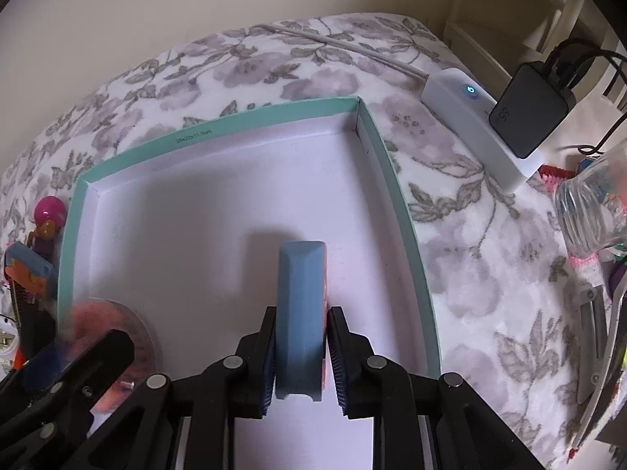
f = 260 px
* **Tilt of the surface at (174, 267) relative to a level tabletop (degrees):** 0°
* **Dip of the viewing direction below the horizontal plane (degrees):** 70°
